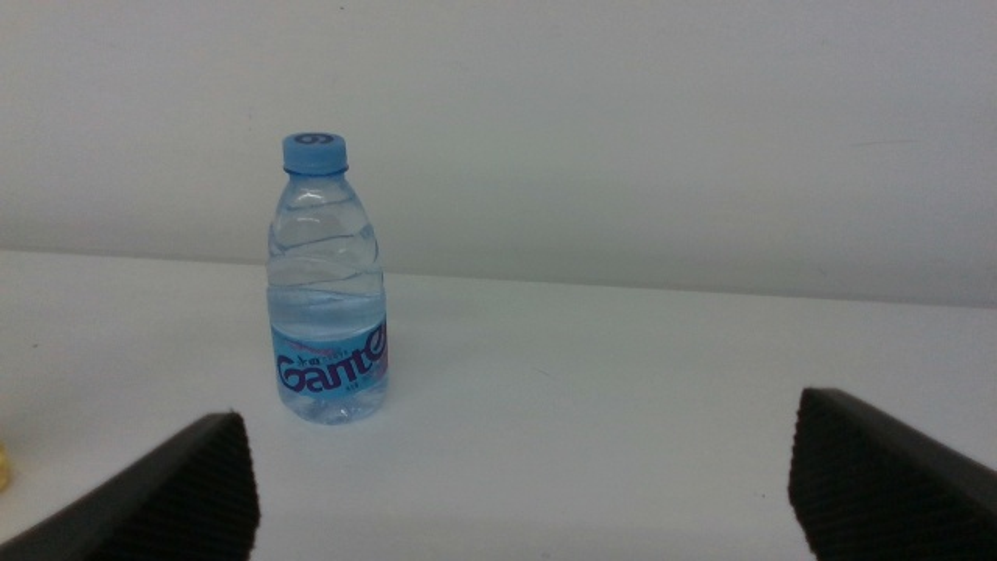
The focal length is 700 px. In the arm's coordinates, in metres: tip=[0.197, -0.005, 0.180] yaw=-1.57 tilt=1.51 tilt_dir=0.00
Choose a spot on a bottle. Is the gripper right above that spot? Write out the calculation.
Bottle: pixel (323, 267)
Spot straight below the gripper: below the image
Gap right in the image: about -0.097 m
Gap up in the image: about 0.263 m
Image right, in the arm's axes = (cos(yaw), sin(yaw)) = (cos(-1.57), sin(-1.57)) = (0.001, -1.000)
Image up, in the arm's axes = (-sin(yaw), cos(yaw)) = (1.000, 0.001)
Move = gap right * image right + gap up * image up = -0.097 * (0.001, -1.000) + 0.263 * (1.000, 0.001) = (0.263, 0.097) m
Target = tip + move = (0.197, -0.005) + (0.263, 0.097) = (0.460, 0.092) m
Distance to move = sqrt(0.263^2 + 0.097^2) = 0.280 m
Lined up (within 0.02 m)? 0.280 >= 0.02, so no
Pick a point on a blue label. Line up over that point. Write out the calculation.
Blue label: pixel (327, 368)
Spot straight below the gripper: below the image
Gap right in the image: about -0.094 m
Gap up in the image: about 0.258 m
Image right, in the arm's axes = (cos(yaw), sin(yaw)) = (cos(-1.57), sin(-1.57)) = (0.001, -1.000)
Image up, in the arm's axes = (-sin(yaw), cos(yaw)) = (1.000, 0.001)
Move = gap right * image right + gap up * image up = -0.094 * (0.001, -1.000) + 0.258 * (1.000, 0.001) = (0.258, 0.094) m
Target = tip + move = (0.197, -0.005) + (0.258, 0.094) = (0.455, 0.089) m
Distance to move = sqrt(0.258^2 + 0.094^2) = 0.275 m
Lined up before moving (within 0.02 m)? 0.275 >= 0.02, so no
